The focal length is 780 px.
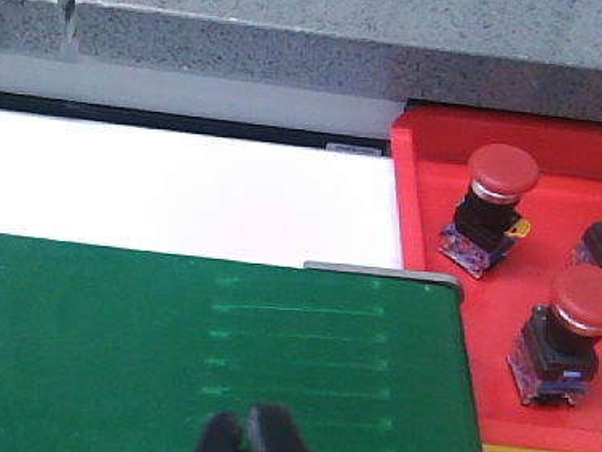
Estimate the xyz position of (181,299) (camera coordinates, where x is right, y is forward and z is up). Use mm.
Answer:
(-55, 357, -34)

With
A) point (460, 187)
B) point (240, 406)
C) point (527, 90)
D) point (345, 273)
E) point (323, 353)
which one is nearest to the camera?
point (240, 406)

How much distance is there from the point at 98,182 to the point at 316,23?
0.170 m

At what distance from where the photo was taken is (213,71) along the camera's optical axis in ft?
1.645

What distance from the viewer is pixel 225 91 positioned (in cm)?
53.1

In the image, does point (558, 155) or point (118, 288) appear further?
point (558, 155)

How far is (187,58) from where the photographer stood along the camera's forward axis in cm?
49.4

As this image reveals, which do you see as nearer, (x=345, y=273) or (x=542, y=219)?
(x=345, y=273)

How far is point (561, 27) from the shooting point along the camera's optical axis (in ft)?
1.712

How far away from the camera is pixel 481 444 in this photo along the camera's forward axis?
33.3 cm

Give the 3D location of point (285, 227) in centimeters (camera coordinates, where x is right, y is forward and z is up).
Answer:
(-1.0, 49.7, -0.1)

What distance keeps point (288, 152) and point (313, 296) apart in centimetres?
19.8

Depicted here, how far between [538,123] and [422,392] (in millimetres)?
255

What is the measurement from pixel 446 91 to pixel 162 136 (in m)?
0.191

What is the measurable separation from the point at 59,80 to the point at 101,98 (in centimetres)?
3.0

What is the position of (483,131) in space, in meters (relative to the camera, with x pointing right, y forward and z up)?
(0.120, 0.536, 0.062)

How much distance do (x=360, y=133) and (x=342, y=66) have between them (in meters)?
0.072

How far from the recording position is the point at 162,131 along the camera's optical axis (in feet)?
1.790

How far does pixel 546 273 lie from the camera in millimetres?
497

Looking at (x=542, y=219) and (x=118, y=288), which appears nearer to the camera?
(x=118, y=288)

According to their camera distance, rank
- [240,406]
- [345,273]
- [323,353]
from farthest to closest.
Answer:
[345,273] → [323,353] → [240,406]

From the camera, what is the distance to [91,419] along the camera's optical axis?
1.012ft

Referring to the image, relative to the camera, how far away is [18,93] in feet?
1.777
